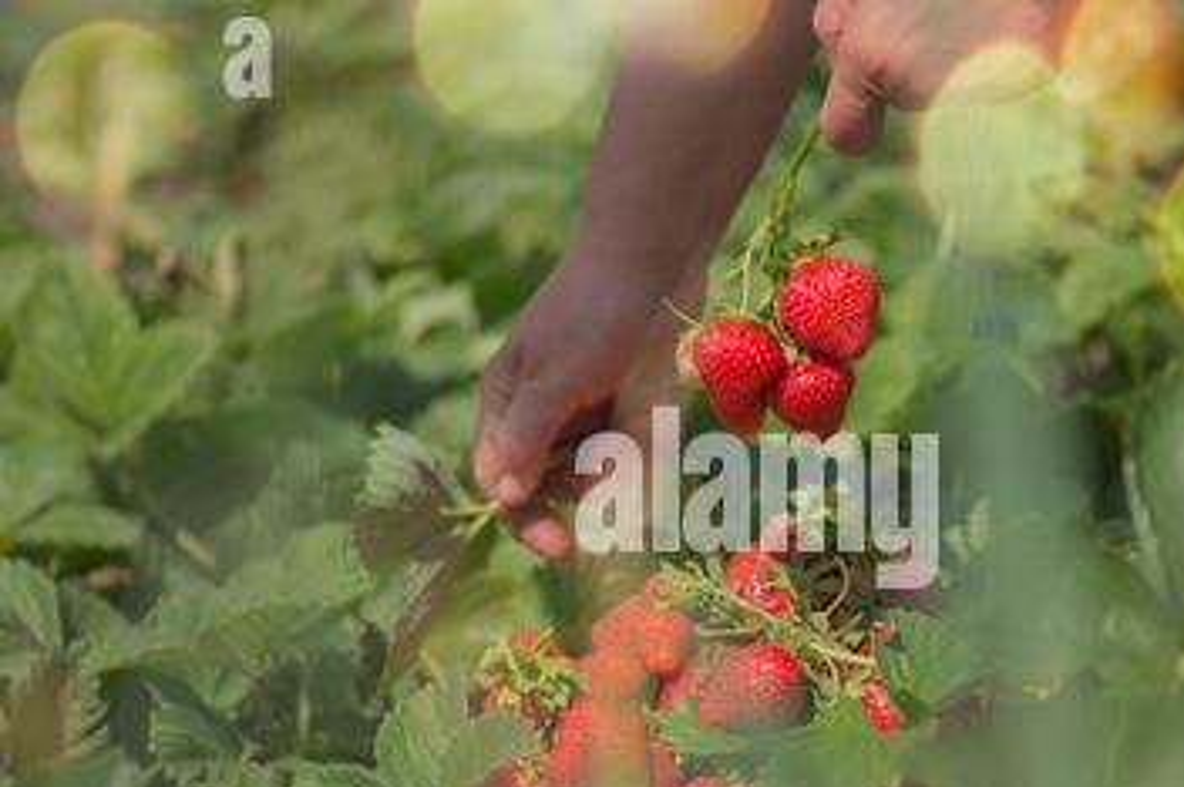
1. What's the grasp width for the red strawberry near (738, 371)? Use a full sentence.
The real-world width of the red strawberry near (738, 371) is close to 0.03 m.
2. How far off is the red strawberry near (738, 371) from whoever took this picture? Use a full sentence.
The red strawberry near (738, 371) lies at roughly 1.43 m from the camera.
